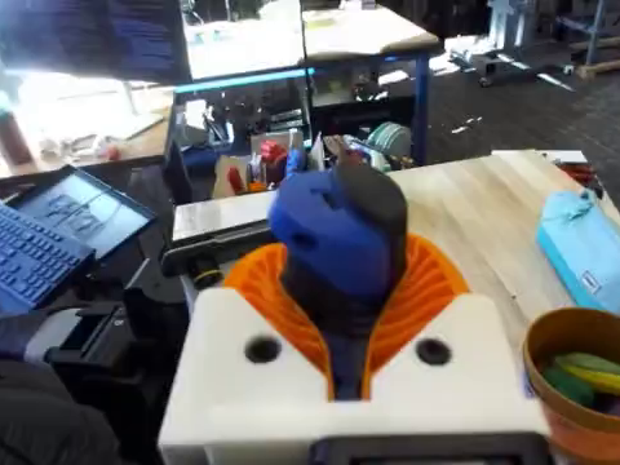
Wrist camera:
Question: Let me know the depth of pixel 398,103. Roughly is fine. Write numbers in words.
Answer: Two thousand one hundred twelve millimetres

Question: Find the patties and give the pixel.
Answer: Not in the image

